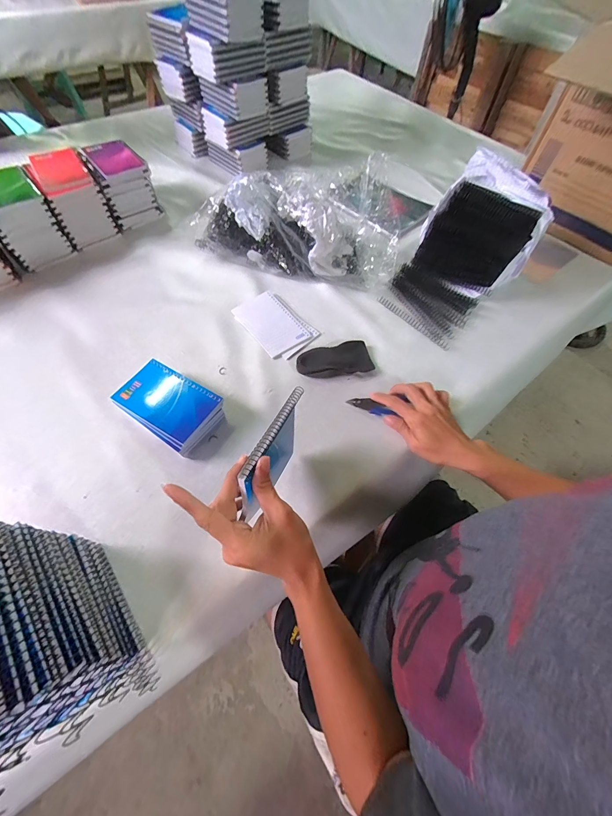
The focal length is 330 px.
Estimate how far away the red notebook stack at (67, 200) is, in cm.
63.3
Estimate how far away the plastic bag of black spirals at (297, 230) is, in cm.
58.4
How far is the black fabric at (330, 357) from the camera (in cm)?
52.2
